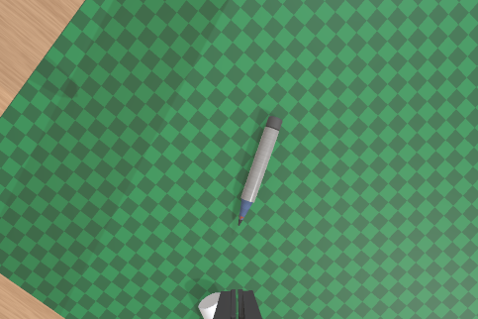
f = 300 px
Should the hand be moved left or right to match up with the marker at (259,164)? right
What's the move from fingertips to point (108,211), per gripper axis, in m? left by 0.099 metres, up by 0.000 metres, forward by 0.133 metres
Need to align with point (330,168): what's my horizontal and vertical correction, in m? right by 0.074 metres, up by 0.033 metres
